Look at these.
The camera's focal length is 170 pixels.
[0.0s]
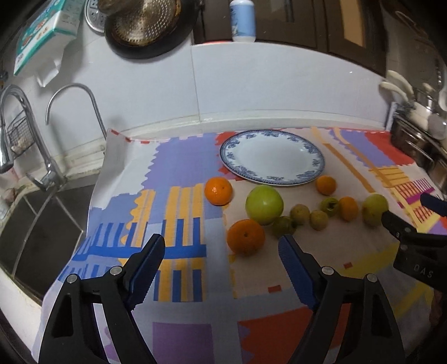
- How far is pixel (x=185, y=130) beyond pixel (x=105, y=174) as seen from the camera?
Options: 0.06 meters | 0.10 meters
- 0.10 meters
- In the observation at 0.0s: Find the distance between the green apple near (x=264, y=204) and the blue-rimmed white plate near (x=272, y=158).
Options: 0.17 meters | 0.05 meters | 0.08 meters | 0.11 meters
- 0.17 meters
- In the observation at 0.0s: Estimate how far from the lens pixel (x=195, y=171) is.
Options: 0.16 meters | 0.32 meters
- 0.32 meters
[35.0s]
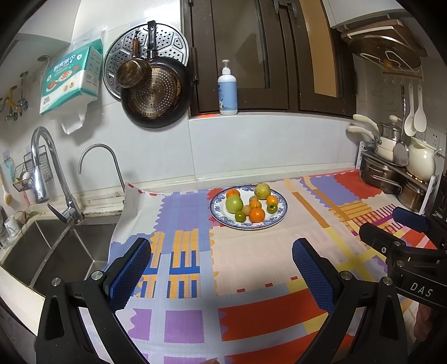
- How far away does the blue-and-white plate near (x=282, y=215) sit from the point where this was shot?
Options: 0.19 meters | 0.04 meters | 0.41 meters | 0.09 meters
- 0.41 meters
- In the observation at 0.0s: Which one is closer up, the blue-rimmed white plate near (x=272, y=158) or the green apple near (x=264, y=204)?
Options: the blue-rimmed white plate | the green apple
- the green apple
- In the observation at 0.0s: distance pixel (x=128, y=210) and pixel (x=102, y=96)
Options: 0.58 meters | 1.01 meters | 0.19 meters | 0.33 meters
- 0.33 meters
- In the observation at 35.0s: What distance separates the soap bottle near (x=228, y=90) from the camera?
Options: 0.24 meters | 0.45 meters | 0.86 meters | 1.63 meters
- 0.45 meters
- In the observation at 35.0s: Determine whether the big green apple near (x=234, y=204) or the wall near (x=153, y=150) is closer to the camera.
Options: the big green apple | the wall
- the big green apple
